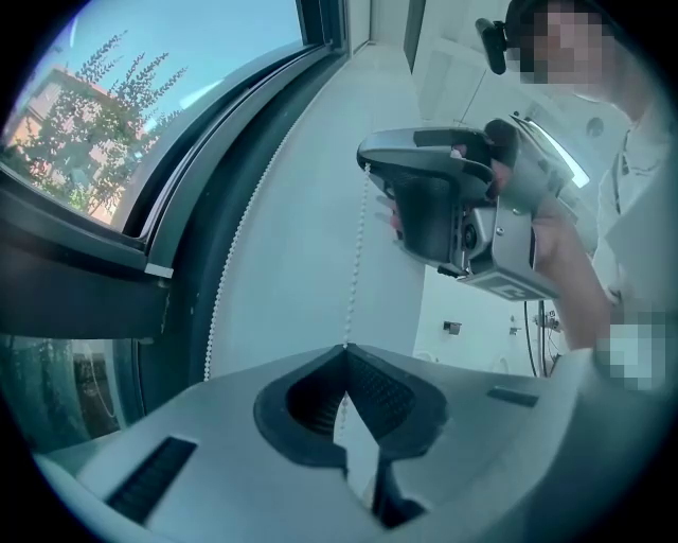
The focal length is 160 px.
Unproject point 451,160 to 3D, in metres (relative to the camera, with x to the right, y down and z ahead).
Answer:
(0.074, -0.073, 0.082)

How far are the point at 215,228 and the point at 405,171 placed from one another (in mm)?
200

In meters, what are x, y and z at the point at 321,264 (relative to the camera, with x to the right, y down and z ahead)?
(-0.020, -0.005, 0.167)

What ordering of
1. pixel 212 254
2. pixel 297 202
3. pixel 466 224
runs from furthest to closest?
pixel 297 202 → pixel 212 254 → pixel 466 224

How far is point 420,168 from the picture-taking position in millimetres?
100

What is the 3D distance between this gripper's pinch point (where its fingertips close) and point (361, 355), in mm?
21

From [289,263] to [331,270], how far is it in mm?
46

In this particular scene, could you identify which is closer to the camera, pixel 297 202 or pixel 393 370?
pixel 393 370

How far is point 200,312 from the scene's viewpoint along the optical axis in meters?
0.14

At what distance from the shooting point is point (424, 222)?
12.4cm

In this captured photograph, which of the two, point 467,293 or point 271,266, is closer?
point 271,266

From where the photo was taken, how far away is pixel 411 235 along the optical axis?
0.436ft

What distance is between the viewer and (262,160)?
185 mm

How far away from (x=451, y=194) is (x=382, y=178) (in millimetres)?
60

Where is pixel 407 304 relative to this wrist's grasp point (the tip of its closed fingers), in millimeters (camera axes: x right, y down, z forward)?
(60, -17, 44)

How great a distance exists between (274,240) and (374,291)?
12.4cm

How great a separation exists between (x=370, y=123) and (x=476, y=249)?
288 millimetres

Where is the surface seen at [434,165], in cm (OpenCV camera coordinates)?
(6.7, -7.3, 9.2)

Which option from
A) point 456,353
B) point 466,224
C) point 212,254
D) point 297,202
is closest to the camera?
point 466,224

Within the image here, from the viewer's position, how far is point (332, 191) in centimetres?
18.8

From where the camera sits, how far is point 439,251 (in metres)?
0.12

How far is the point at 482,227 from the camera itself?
0.08 metres

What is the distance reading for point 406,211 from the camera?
129 millimetres

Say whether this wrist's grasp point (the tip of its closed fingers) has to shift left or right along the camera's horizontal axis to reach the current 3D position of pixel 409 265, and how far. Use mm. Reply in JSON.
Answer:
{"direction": "right", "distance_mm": 64}

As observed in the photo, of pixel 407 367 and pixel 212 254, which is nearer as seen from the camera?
pixel 407 367

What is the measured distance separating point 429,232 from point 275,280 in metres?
0.16

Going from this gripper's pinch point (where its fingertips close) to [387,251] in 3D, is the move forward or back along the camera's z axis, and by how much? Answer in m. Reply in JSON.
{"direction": "forward", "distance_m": 0.053}
